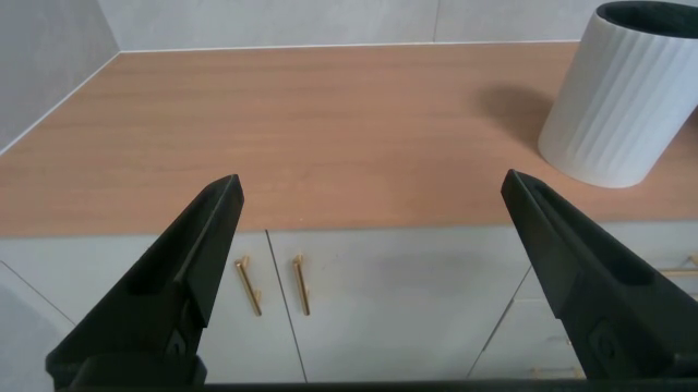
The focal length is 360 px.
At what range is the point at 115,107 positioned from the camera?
0.64 m

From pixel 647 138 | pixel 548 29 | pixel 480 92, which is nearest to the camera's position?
pixel 647 138

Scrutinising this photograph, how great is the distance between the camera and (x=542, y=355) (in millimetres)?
808

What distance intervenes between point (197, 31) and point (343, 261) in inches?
25.75

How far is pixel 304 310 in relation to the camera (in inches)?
22.05

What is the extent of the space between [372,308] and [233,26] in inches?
26.70

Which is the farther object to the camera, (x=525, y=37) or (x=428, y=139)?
(x=525, y=37)

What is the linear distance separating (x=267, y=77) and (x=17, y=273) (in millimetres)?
515

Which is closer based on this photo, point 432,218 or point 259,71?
point 432,218

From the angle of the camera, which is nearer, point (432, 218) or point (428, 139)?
point (432, 218)

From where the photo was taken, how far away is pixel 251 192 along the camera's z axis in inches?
17.90

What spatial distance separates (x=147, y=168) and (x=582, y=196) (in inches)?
22.83

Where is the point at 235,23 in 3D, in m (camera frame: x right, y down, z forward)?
(-0.247, -0.402, 0.794)

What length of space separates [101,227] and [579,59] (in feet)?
1.97

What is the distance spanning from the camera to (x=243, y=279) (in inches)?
19.32

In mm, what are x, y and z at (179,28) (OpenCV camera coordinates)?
(-376, -394, 802)

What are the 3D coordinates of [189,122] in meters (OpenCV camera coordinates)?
(-0.257, -0.132, 0.587)

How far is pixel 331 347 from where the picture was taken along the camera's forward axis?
0.74m

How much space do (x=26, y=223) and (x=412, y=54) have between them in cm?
73.2

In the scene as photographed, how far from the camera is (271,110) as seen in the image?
1.993 feet

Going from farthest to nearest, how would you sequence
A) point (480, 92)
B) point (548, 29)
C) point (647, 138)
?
point (548, 29), point (480, 92), point (647, 138)

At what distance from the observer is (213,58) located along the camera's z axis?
793 mm

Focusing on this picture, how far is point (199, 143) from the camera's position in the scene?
0.54m
